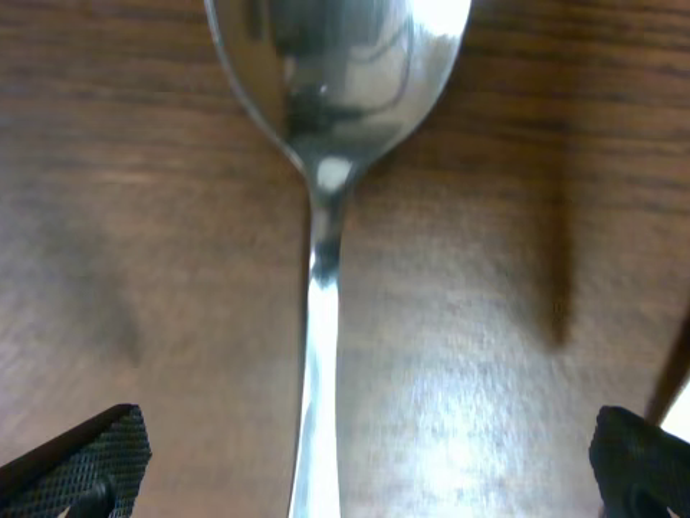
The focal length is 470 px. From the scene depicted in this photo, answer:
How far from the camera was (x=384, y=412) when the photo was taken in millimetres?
113

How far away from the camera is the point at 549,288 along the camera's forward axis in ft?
0.33

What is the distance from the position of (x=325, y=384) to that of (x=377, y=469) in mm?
30

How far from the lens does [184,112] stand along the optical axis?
0.290 ft

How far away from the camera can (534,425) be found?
0.372 feet

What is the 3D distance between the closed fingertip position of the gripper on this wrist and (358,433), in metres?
0.02

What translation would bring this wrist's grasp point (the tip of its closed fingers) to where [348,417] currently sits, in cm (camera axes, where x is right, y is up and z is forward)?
(-0.3, -0.4, 1.9)

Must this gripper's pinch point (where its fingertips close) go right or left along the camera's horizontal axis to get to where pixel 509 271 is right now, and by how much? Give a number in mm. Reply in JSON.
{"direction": "right", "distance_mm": 32}

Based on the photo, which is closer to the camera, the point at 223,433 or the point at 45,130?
the point at 45,130

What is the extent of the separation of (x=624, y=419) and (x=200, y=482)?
3.98 inches

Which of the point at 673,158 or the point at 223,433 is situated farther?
the point at 223,433

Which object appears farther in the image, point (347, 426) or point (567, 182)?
point (347, 426)

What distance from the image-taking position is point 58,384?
0.11 meters

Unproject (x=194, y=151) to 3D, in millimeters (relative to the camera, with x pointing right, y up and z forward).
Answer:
(-29, 21, 91)

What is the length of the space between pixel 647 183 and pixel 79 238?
0.12 metres

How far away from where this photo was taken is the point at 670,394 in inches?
4.30

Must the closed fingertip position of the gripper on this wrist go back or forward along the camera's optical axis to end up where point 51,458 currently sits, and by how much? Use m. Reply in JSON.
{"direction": "back", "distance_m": 0.023}

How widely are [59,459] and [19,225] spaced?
2.01 inches

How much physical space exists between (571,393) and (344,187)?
7.4 centimetres

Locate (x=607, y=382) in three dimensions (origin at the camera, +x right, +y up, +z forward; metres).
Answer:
(0.063, -0.029, 0.108)

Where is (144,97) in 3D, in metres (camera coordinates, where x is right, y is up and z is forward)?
(-0.037, 0.030, 0.087)

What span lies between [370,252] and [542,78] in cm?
4.7

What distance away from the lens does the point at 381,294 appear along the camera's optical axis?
10.1cm

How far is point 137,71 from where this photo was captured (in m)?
0.09

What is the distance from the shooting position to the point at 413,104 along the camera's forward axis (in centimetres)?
8.4
